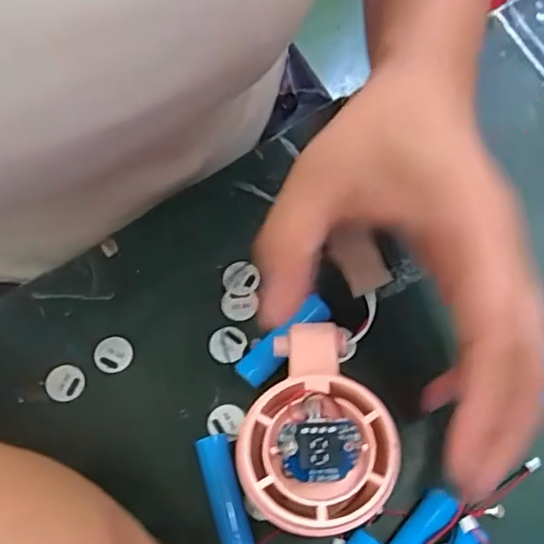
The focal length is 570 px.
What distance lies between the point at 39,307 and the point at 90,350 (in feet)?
0.106

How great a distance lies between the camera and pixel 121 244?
285 millimetres

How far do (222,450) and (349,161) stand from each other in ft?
0.407

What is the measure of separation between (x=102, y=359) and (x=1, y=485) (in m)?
0.092

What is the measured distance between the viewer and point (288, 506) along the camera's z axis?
0.184 m

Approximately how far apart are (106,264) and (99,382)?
58 millimetres

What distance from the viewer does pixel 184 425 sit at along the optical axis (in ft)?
0.814

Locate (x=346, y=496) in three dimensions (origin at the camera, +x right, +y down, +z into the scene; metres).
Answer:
(0.026, 0.079, 0.185)

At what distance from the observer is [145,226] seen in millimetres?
289

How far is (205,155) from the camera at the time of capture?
28.8 cm

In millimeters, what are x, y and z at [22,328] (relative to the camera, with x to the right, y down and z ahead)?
(-115, 29, 268)

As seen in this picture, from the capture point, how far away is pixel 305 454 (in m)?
0.191

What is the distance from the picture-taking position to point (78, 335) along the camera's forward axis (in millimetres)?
267

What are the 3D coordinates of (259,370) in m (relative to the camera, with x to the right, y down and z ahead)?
(-0.006, 0.045, 0.246)

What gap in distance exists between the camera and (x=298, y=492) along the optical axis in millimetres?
186

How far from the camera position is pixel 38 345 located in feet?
0.870

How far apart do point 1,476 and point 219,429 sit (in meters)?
0.094
